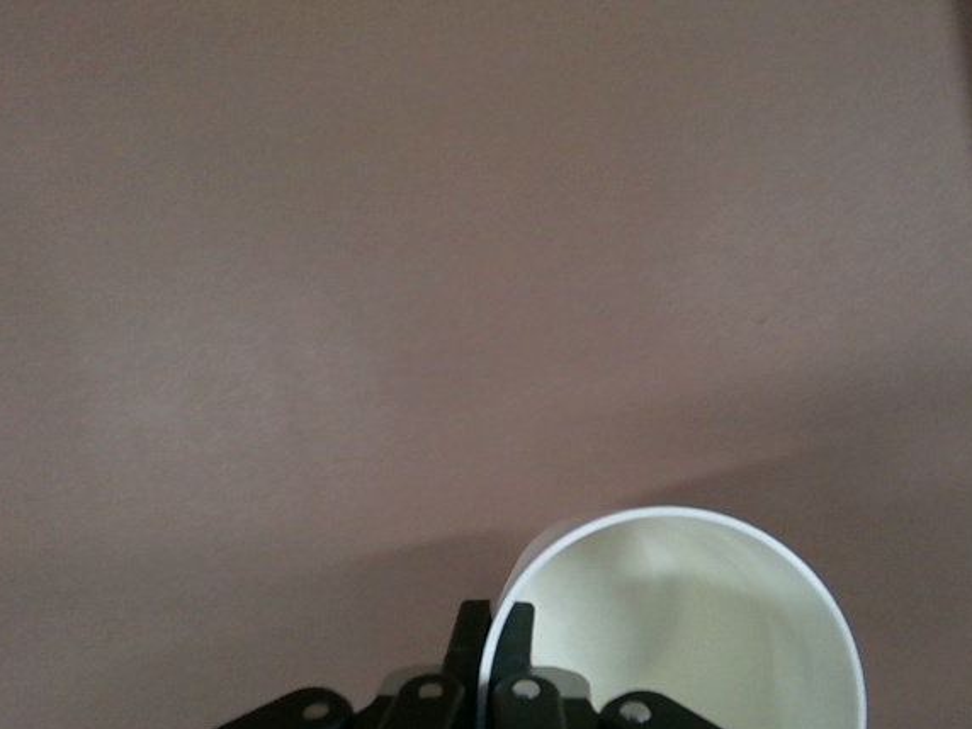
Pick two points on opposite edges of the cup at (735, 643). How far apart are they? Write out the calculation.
True size ~ 8.3 cm
Edges: (506, 584), (861, 676)
Size in pixels = sqrt((861 - 506)**2 + (676 - 584)**2) = 367 px
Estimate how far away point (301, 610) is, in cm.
27.4
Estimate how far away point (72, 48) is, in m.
0.268
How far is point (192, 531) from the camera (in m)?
0.273
